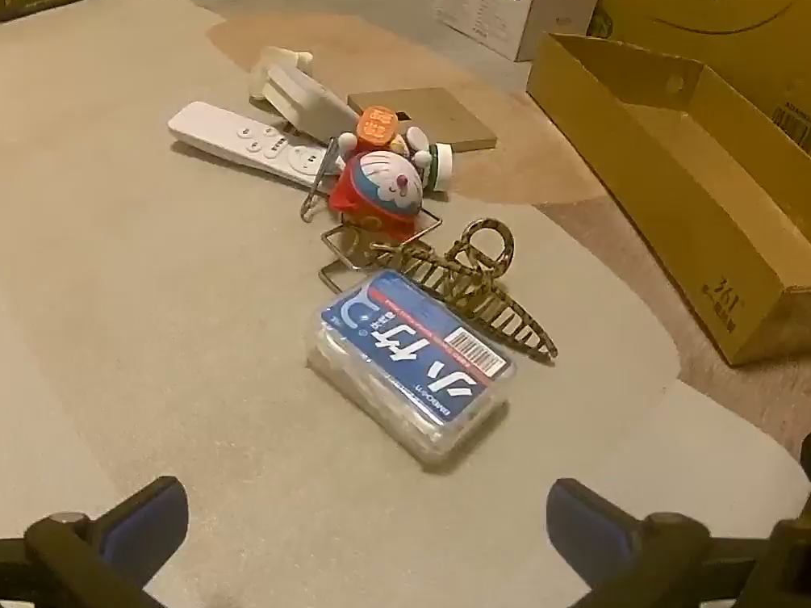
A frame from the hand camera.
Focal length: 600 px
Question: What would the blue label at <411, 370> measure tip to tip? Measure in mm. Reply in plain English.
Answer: The estimate for the length of the blue label at <411, 370> is 74mm.

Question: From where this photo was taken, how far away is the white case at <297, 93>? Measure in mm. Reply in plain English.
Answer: From the lens, the white case at <297, 93> is about 357mm away.

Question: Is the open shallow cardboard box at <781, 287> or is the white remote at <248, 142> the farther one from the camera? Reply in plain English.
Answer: Measured from the camera, the farther of the open shallow cardboard box at <781, 287> and the white remote at <248, 142> is the white remote.

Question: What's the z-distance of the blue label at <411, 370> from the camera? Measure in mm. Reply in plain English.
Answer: Along the camera's viewing axis, the blue label at <411, 370> is 251mm out.

